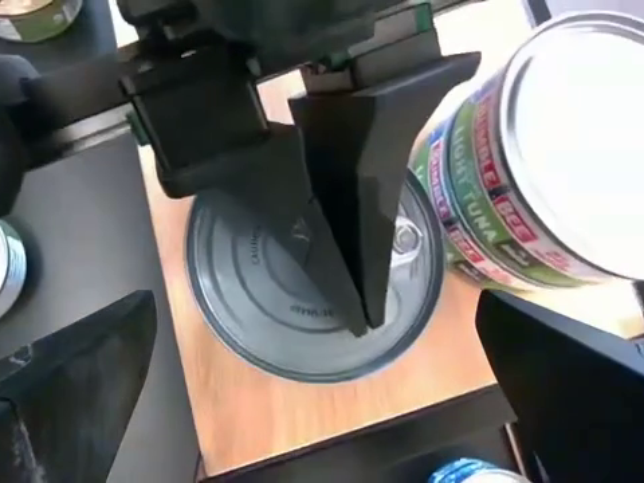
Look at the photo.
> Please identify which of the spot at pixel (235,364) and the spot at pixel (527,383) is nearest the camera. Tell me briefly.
The spot at pixel (527,383) sits closer.
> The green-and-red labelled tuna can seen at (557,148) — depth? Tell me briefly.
Estimated at 13.5 centimetres.
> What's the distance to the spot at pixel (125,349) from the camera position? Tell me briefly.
Maybe 8.5 centimetres.
